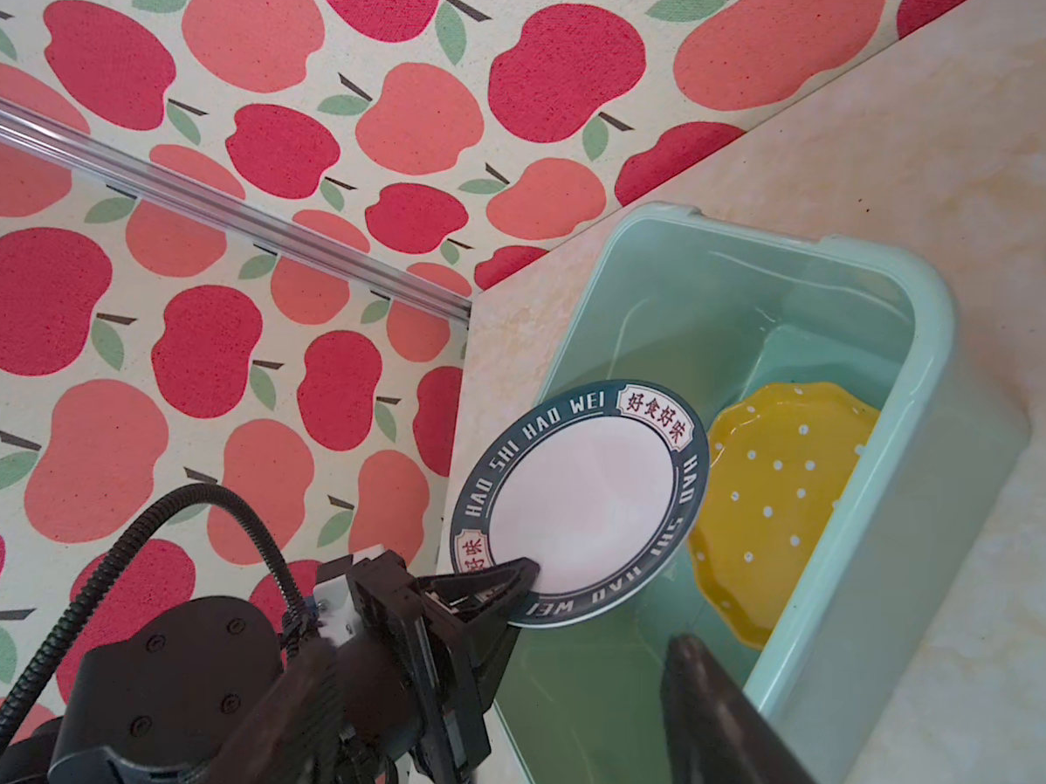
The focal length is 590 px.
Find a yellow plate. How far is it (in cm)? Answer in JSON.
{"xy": [789, 440], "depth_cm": 47.6}
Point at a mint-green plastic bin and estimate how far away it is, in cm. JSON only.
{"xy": [719, 309], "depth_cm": 50.1}
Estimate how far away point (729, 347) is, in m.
0.522
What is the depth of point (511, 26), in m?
0.585
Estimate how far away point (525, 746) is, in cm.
38.9
